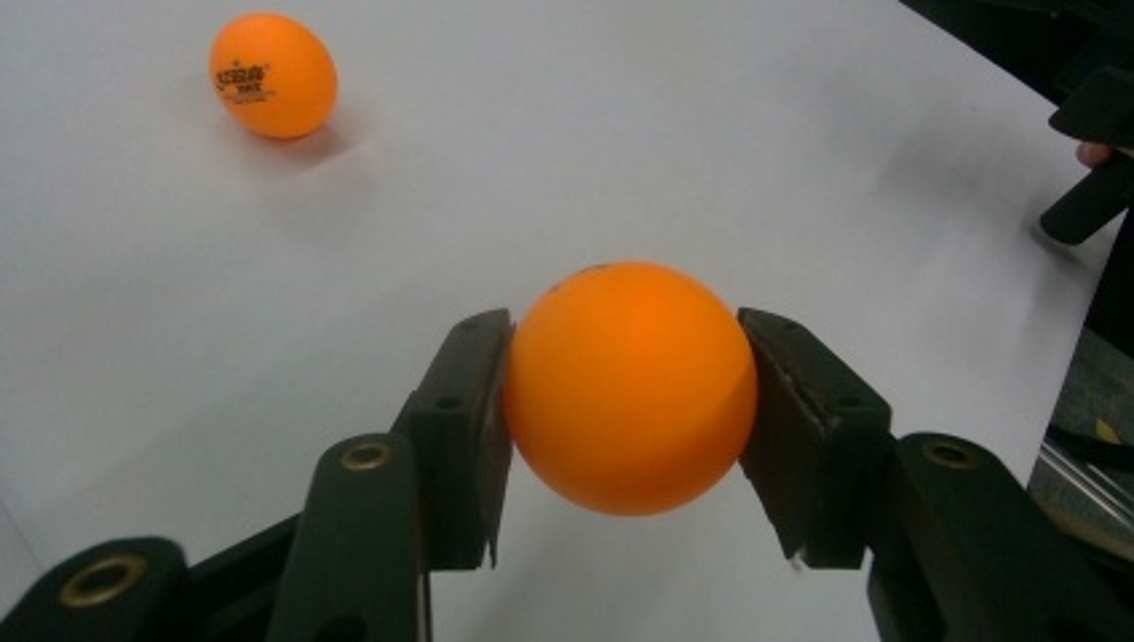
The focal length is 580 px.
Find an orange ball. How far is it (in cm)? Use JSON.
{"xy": [632, 365], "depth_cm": 7.0}
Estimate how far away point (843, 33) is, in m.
0.39
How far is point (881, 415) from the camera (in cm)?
6.2
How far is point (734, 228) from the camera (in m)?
0.26
